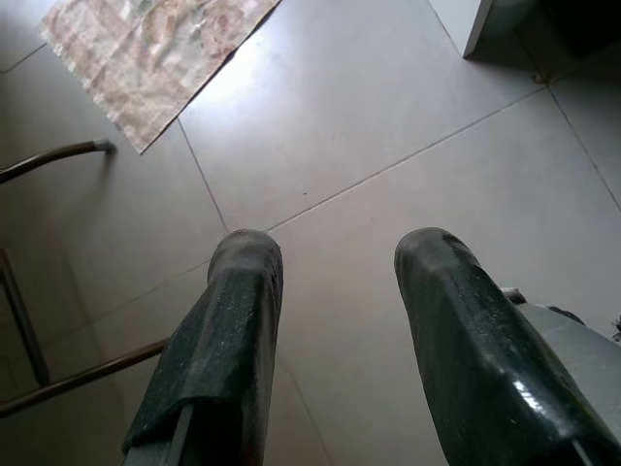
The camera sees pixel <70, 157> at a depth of 81.2 centimetres.
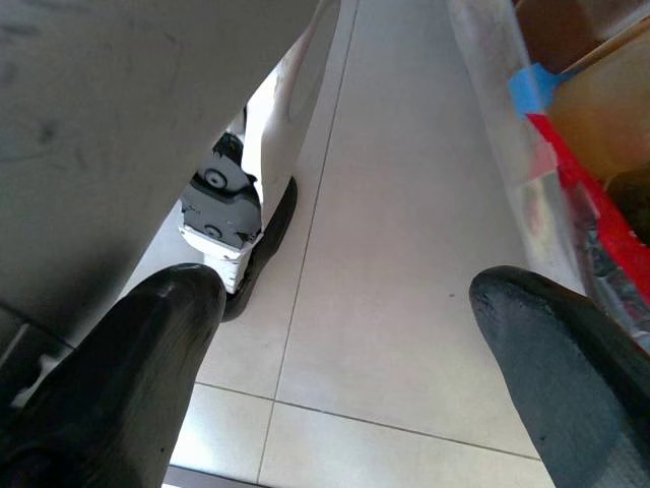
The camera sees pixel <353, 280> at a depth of 53.2 centimetres.
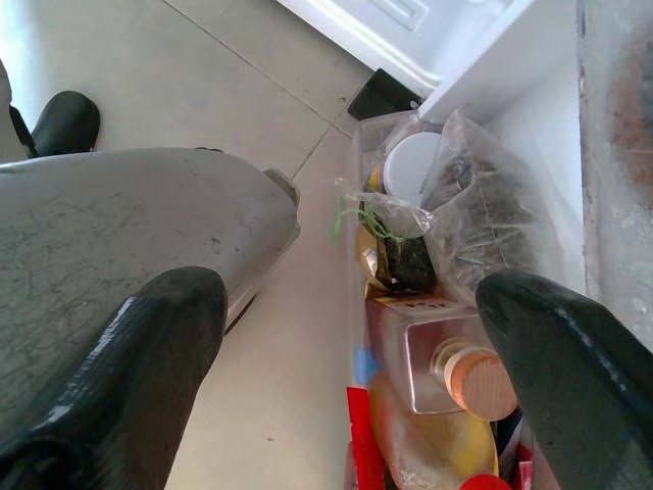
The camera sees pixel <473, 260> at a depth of 27.4 centimetres.
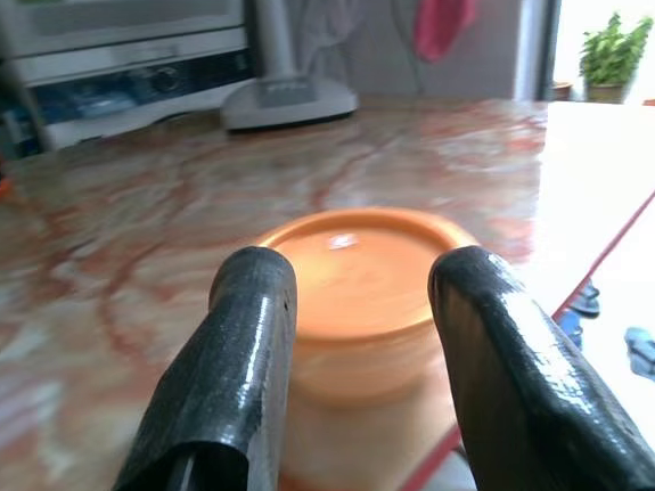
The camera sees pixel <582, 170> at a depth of 44.7 centimetres.
